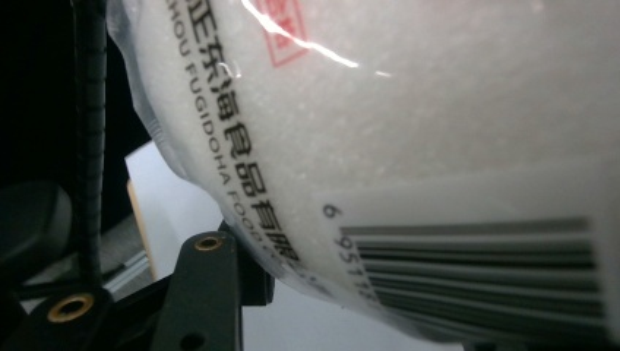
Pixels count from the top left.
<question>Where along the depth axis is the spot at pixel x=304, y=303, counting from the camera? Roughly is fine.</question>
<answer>roughly 18 cm</answer>
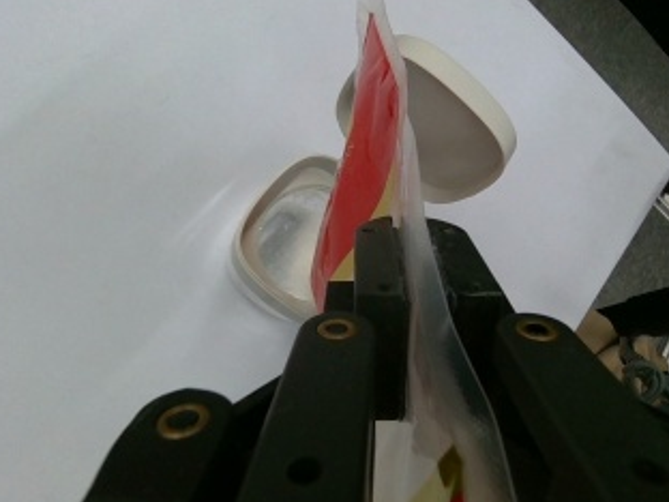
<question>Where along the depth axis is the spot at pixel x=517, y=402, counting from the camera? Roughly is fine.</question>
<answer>roughly 6 cm</answer>
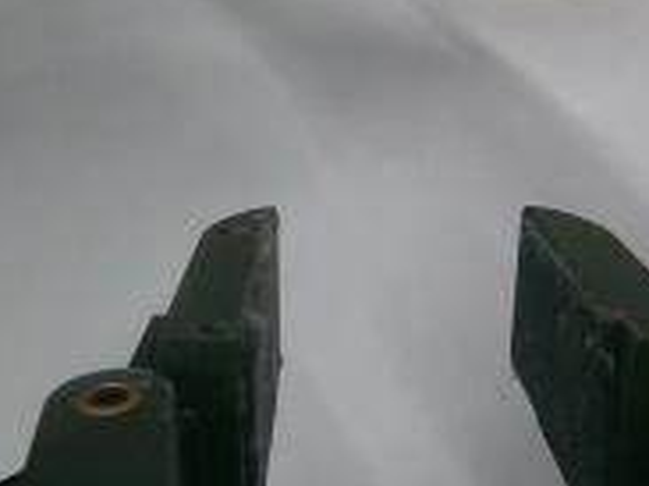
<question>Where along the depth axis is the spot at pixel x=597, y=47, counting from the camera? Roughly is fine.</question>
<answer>roughly 26 cm</answer>
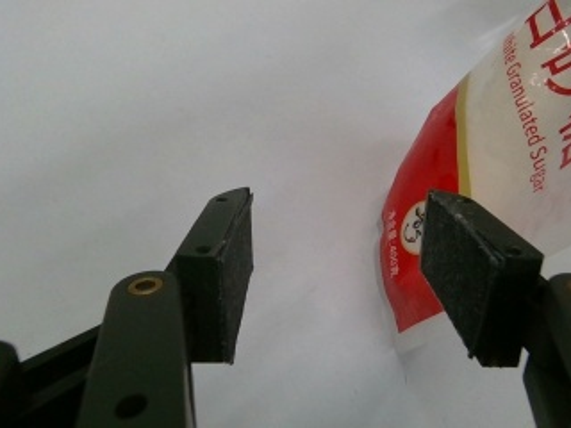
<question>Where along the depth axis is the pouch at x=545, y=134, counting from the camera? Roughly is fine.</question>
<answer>roughly 12 cm</answer>
